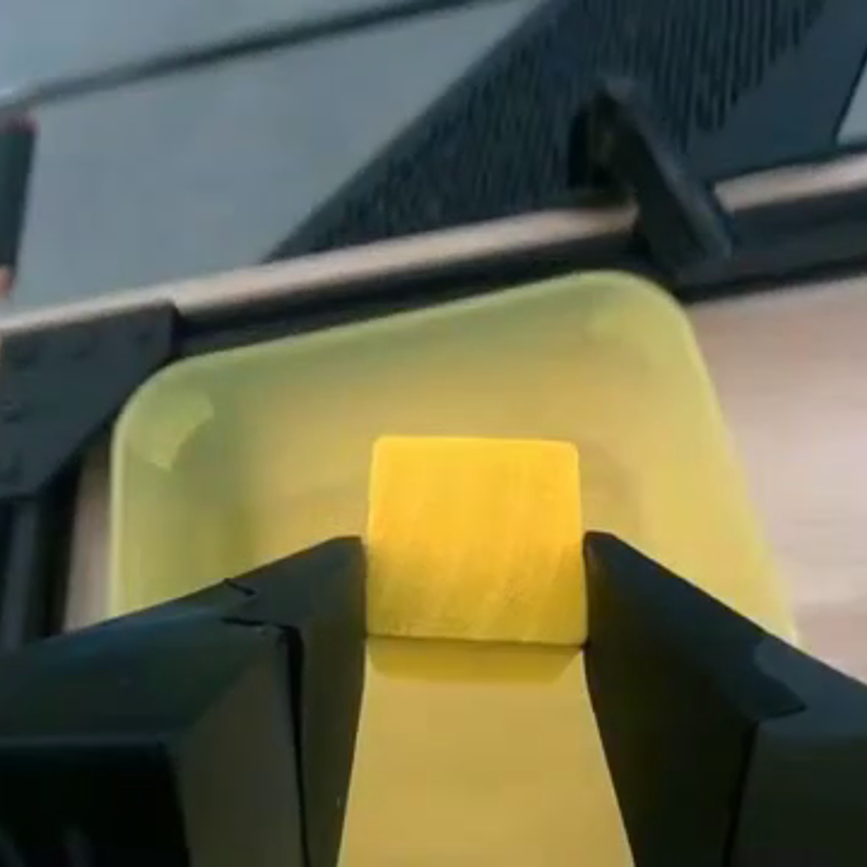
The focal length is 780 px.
Taking depth into account, what's the distance between the matte yellow cube @ (475, 540) and the translucent yellow bin @ (220, 422) in cm? Round it.
11
From where this photo was taken, how far away is the matte yellow cube in cm? Round it.
11
What's the matte yellow cube's width in cm? Round it.
3
Estimate the camera's range to the translucent yellow bin. [cm] Round it.
20
